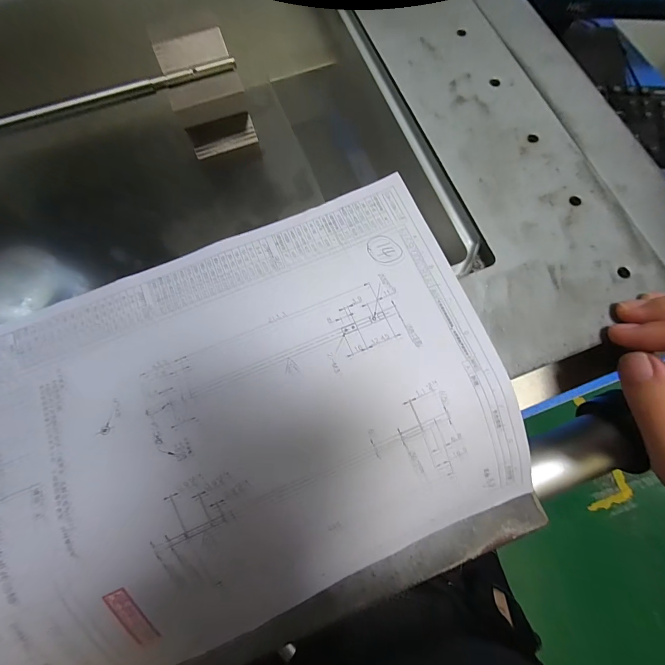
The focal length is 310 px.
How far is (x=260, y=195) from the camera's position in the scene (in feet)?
0.63

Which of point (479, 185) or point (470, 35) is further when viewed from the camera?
point (470, 35)

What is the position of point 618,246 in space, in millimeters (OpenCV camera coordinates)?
(165, -49, 181)

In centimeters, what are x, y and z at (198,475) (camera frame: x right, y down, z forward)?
(-6.4, 6.8, 15.0)

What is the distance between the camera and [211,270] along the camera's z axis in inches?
6.98

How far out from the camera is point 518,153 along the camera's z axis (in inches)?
7.75

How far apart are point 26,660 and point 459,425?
229mm

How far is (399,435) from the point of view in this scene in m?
0.16

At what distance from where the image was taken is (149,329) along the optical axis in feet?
0.55

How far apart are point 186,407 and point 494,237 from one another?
19.3 centimetres

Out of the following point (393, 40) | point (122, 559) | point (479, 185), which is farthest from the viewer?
point (393, 40)

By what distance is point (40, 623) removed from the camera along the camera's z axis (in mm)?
141

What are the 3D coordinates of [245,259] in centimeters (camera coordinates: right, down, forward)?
(-5.0, -4.1, 17.9)

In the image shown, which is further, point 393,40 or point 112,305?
point 393,40

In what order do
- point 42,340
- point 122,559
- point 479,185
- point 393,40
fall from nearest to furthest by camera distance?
1. point 122,559
2. point 42,340
3. point 479,185
4. point 393,40

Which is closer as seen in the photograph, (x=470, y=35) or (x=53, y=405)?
(x=53, y=405)

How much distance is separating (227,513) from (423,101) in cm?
27.0

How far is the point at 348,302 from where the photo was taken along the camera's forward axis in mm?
173

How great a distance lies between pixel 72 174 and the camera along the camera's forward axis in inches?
10.95

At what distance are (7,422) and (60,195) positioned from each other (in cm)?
21.2

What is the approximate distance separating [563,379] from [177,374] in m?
0.23

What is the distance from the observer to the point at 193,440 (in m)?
0.15

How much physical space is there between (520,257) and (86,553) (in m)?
0.27
